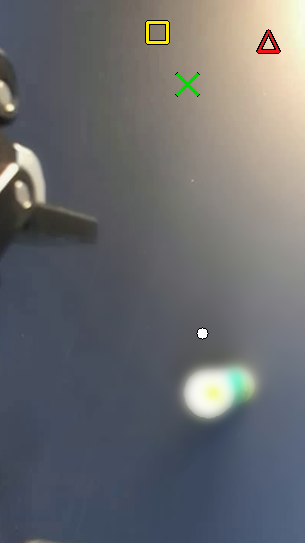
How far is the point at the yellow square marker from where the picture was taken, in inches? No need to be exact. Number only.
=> 22
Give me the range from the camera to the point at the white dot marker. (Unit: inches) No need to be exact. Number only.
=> 19
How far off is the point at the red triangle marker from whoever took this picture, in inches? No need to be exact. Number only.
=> 20
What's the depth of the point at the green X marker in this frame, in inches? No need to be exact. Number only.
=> 21
